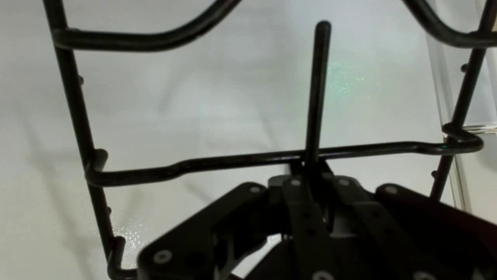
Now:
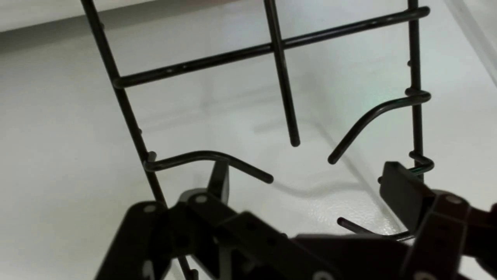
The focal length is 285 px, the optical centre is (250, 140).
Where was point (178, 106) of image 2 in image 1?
[124, 60]
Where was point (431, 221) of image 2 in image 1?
on the gripper
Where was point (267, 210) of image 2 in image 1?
[203, 189]
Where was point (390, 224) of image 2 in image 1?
hidden
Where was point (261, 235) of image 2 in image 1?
on the gripper
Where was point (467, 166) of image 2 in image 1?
[390, 177]
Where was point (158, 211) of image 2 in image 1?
on the gripper
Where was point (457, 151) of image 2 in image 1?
[386, 163]
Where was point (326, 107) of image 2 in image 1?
[282, 96]
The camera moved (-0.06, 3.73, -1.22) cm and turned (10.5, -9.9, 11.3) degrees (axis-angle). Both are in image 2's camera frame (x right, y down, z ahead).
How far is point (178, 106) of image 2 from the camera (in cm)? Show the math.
Match in image 1: (124, 60)
Lens distortion: small
Corrected for the turn = (124, 60) rotated by (-10.5, 9.9, -11.3) degrees = (174, 136)
Shift in y = 136 − 106 = 30 px
Pixels from centre = 136 − 140 = -4 px
Depth = (focal length × move down − pixels from centre × move ahead) ÷ shift = (285 × 3.73 − (-4) × (-1.22)) ÷ 30 = (1063.05 − 4.88) ÷ 30 = 1058.17 ÷ 30 = 35.3 cm
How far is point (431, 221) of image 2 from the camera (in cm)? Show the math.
Match in image 1: it moves with the camera, so can't triangulate
Estimated depth ≈ 9.4 cm
